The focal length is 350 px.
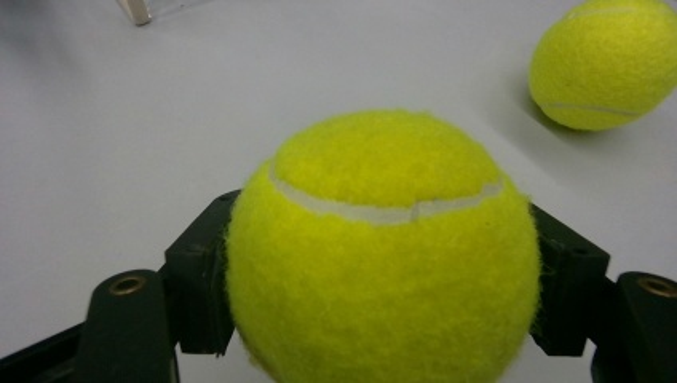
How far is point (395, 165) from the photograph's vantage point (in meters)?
0.061

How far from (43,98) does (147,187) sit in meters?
0.099

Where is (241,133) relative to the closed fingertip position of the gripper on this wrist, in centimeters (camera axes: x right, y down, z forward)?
(-6.3, -3.9, 8.3)

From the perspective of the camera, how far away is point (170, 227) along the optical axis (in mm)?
166

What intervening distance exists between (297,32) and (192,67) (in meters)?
0.075

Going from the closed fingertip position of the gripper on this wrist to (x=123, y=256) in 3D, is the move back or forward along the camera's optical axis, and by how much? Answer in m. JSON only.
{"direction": "forward", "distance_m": 0.046}

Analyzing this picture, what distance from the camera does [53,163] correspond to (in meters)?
0.182

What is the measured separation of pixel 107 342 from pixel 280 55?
21.0 cm

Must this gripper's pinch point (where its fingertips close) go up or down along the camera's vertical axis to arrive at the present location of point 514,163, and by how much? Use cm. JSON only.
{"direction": "up", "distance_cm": 2.2}

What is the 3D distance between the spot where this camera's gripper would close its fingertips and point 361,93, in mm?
120

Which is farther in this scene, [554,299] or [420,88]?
[420,88]

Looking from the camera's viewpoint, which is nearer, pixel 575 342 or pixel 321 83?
pixel 575 342

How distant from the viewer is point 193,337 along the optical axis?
0.228 ft

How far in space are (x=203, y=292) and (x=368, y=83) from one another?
0.179 m

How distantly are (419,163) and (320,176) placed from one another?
0.018m

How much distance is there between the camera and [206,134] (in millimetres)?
194

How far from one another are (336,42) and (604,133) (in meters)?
0.174

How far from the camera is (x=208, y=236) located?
2.84 inches

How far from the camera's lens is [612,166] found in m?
0.190

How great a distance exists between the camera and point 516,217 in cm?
6.3

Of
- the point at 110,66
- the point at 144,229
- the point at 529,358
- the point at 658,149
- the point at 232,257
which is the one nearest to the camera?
the point at 232,257

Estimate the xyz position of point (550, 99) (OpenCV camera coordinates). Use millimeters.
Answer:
(114, -49, 185)

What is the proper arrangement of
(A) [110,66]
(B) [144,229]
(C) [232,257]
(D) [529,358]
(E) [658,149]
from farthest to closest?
(A) [110,66] → (E) [658,149] → (B) [144,229] → (D) [529,358] → (C) [232,257]

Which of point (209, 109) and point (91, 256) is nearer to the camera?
point (91, 256)

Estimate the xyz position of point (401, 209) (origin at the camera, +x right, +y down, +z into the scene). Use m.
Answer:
(0.010, 0.003, 0.057)

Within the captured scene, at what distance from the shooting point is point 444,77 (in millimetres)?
221

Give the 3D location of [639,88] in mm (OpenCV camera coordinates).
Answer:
(138, -47, 157)
